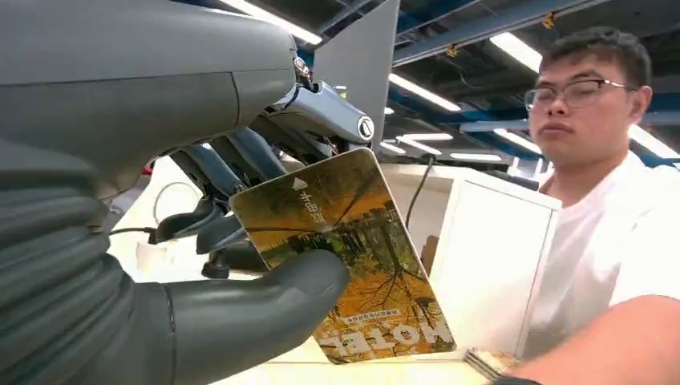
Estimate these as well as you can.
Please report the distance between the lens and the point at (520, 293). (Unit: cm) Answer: 51.7 cm.
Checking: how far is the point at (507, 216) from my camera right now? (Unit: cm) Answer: 49.1 cm.
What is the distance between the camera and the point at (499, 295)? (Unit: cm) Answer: 50.4 cm.
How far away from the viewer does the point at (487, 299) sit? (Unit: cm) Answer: 49.8 cm.
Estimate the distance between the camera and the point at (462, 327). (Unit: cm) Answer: 48.8 cm.
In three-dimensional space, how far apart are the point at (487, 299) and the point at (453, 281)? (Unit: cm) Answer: 6.9 cm.
